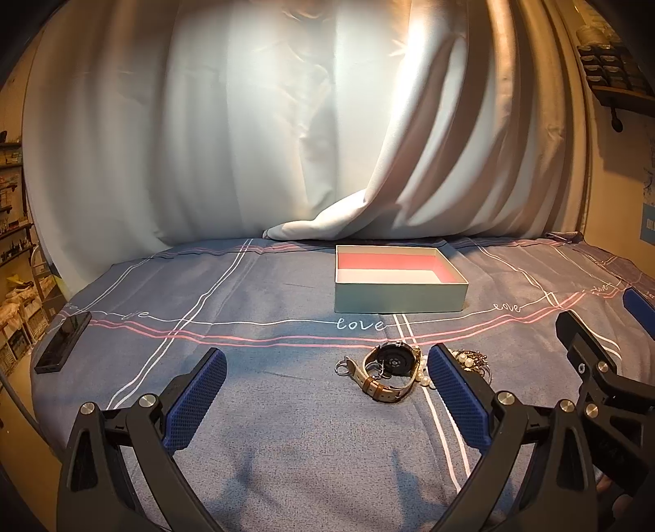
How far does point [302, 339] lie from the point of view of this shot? ~28.8 cm
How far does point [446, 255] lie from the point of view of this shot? ~52.8 cm
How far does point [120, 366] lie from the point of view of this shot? ~21.6 cm
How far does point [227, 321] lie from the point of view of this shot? ~32.5 cm
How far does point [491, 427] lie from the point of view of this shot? ~5.5 cm
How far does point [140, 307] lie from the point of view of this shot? ~35.2 cm
